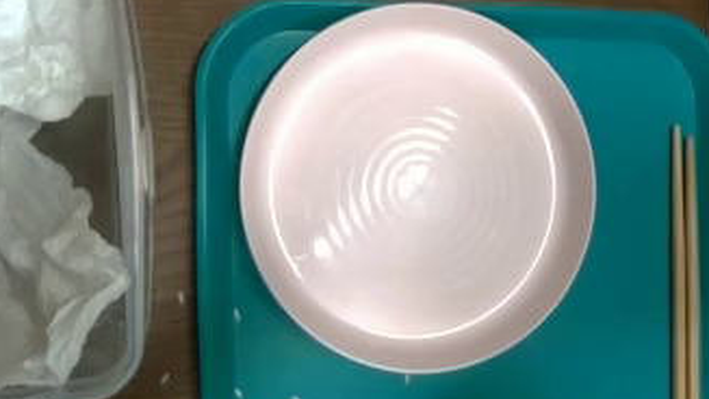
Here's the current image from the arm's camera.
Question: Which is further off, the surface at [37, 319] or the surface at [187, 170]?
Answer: surface at [187, 170]

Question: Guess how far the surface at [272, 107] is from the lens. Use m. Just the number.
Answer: 0.352

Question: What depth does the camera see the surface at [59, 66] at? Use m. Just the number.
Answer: 0.318

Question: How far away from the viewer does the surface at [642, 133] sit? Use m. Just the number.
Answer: 0.403

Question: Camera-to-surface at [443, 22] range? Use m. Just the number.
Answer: 0.364

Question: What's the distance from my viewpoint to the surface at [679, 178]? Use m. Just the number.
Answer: 0.404

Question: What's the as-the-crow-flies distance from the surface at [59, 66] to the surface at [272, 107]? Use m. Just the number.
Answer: 0.096

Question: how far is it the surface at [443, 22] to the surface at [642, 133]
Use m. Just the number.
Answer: 0.140

